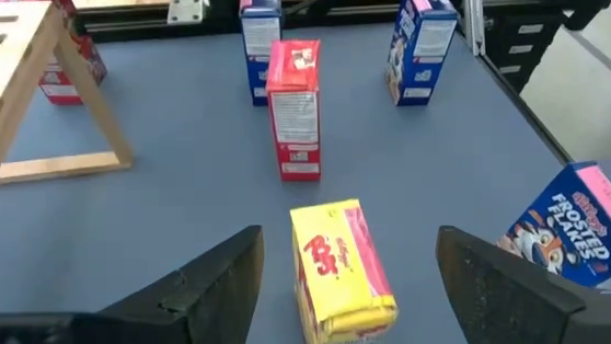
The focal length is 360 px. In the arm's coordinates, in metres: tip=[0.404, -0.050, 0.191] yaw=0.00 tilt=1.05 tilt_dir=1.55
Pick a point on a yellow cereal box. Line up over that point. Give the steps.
Yellow cereal box: at (346, 305)
Where the gripper would land: (335, 322)
Error right in the picture ≈ 0.005 m
Error up in the picture ≈ 0.007 m
Picture right, in the arm's axes = (cos(yaw), sin(yaw)) = (cos(0.00), sin(0.00)) = (1.000, 0.000)
Picture up, in the arm's axes = (-sin(yaw), cos(yaw)) = (0.000, 1.000)
Move = error right × picture right + error up × picture up = 0.005 × (1.000, 0.000) + 0.007 × (0.000, 1.000) = (0.005, 0.007) m
New position = tip + move = (0.404, -0.050) + (0.005, 0.007) = (0.409, -0.043) m
Length of the move = √(0.005² + 0.007²) = 0.009 m
Lined up to begin with (within 0.02 m)? 0.009 < 0.02, so yes
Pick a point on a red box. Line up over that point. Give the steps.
Red box: at (292, 69)
Where the gripper would land: (335, 322)
Error right in the picture ≈ -0.030 m
Error up in the picture ≈ 0.196 m
Picture right, in the arm's axes = (cos(yaw), sin(yaw)) = (cos(0.00), sin(0.00)) = (1.000, 0.000)
Picture up, in the arm's axes = (-sin(yaw), cos(yaw)) = (0.000, 1.000)
Move = error right × picture right + error up × picture up = -0.030 × (1.000, 0.000) + 0.196 × (0.000, 1.000) = (-0.030, 0.196) m
New position = tip + move = (0.404, -0.050) + (-0.030, 0.196) = (0.374, 0.146) m
Length of the move = √((-0.030)² + 0.196²) = 0.198 m
Lined up to begin with (within 0.02 m)? 0.198 ≥ 0.02, so no
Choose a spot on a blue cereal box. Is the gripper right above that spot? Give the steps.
Blue cereal box: at (427, 16)
Where the gripper would land: (335, 322)
Error right in the picture ≈ 0.102 m
Error up in the picture ≈ 0.300 m
Picture right, in the arm's axes = (cos(yaw), sin(yaw)) = (cos(0.00), sin(0.00)) = (1.000, 0.000)
Picture up, in the arm's axes = (-sin(yaw), cos(yaw)) = (0.000, 1.000)
Move = error right × picture right + error up × picture up = 0.102 × (1.000, 0.000) + 0.300 × (0.000, 1.000) = (0.102, 0.300) m
New position = tip + move = (0.404, -0.050) + (0.102, 0.300) = (0.506, 0.250) m
Length of the move = √(0.102² + 0.300²) = 0.317 m
Lined up (within 0.02 m)? 0.317 ≥ 0.02, so no
